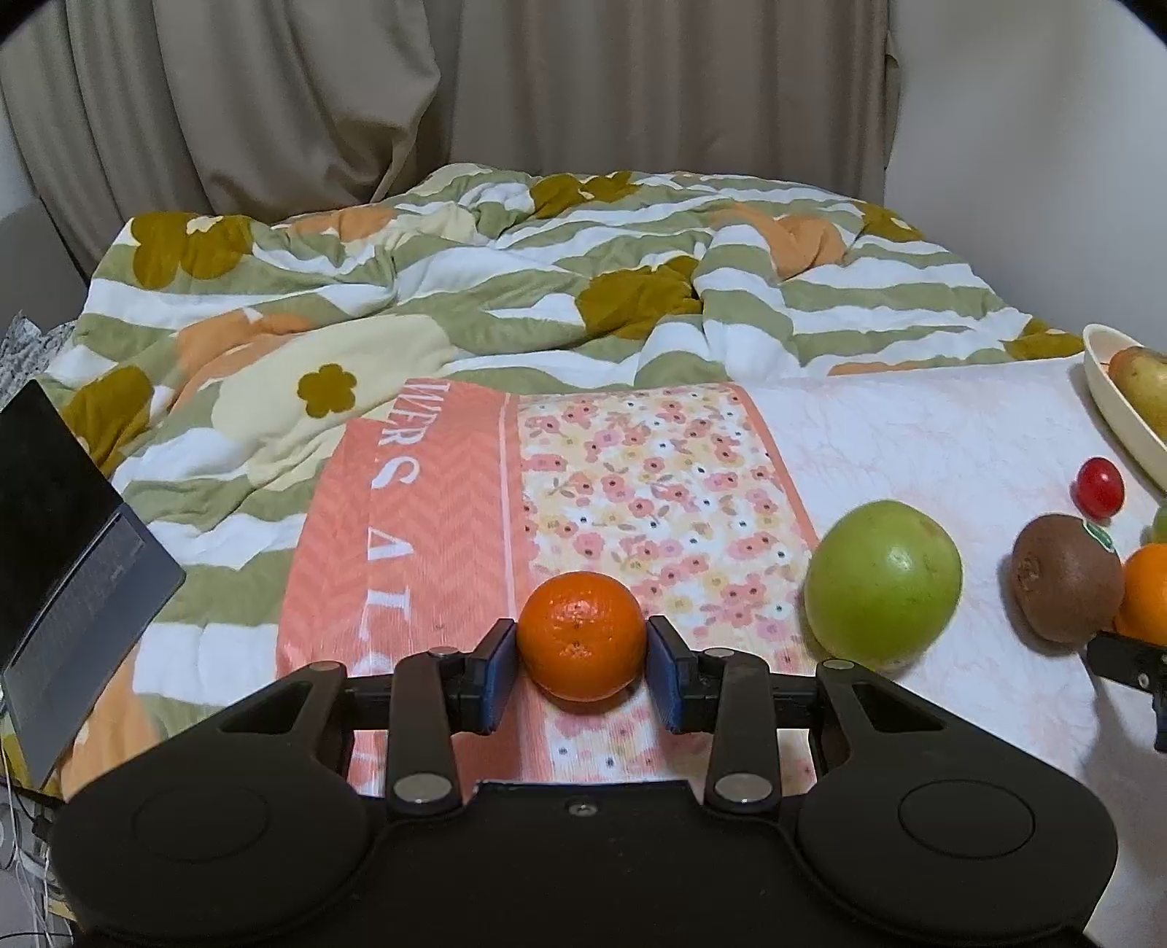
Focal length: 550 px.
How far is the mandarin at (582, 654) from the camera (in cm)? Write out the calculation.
Real size: about 3.5 cm
Endpoints: (582, 572), (582, 701)
Size in pixels = 701 - 572 = 129 px
Depth = focal length * real size / size in pixels = 550 * 3.5 / 129 = 14.9 cm
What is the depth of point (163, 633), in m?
0.365
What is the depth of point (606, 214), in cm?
84.1
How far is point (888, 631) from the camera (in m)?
0.136
